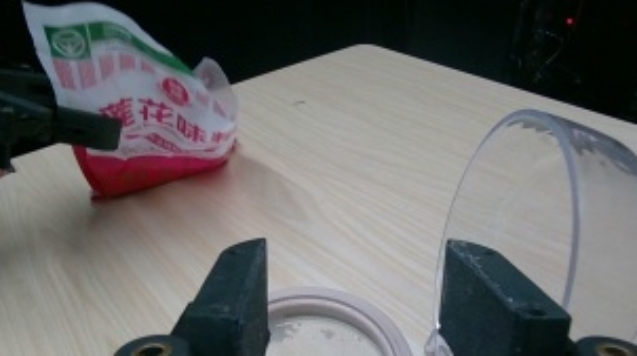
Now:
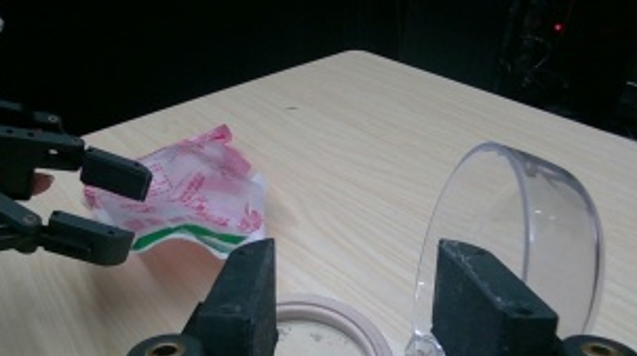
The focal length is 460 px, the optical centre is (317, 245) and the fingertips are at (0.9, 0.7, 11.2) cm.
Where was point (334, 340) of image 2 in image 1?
[347, 336]
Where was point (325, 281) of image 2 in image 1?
[336, 275]
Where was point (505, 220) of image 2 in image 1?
[544, 196]
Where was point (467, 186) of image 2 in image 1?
[494, 164]
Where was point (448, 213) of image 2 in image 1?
[470, 199]
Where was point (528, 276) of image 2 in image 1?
[578, 257]
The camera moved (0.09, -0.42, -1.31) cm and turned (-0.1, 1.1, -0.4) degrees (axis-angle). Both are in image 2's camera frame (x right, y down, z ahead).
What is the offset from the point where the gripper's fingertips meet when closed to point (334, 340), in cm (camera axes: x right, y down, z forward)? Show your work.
Match in image 1: (347, 336)
Lens distortion: small
With the camera's turn undone = (347, 336) rotated by (0.1, -1.1, 0.4) degrees = (338, 335)
Disparity in y = 335 - 340 = -5 px, too small to triangulate
Estimated depth ≈ 19.3 cm
Right of the camera = (x - centre x) · depth / focal length = (334 - 317) · 19.3 / 460 = 0.7 cm
Down from the camera = (y - centre y) · depth / focal length = (340 - 245) · 19.3 / 460 = 4.0 cm
From the fingertips = (right, down, depth) - fingertips = (0.7, 4.0, 19.3) - (0.9, 0.7, 11.2) = (-0.2, 3.3, 8.1) cm
Between the fingers? no
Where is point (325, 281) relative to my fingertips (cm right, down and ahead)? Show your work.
Match in image 1: (336, 275)
Lens distortion: small
With the camera's turn undone = (336, 275) rotated by (0.1, -1.1, 0.4) degrees = (327, 274)
Disparity in y = 274 - 281 = -7 px, too small to triangulate
Estimated depth ≈ 33.6 cm
Right of the camera = (x - centre x) · depth / focal length = (325 - 317) · 33.6 / 460 = 0.6 cm
Down from the camera = (y - centre y) · depth / focal length = (281 - 245) · 33.6 / 460 = 2.6 cm
From the fingertips = (right, down, depth) - fingertips = (0.6, 2.6, 33.6) - (0.9, 0.7, 11.2) = (-0.3, 1.9, 22.4) cm
Between the fingers? no
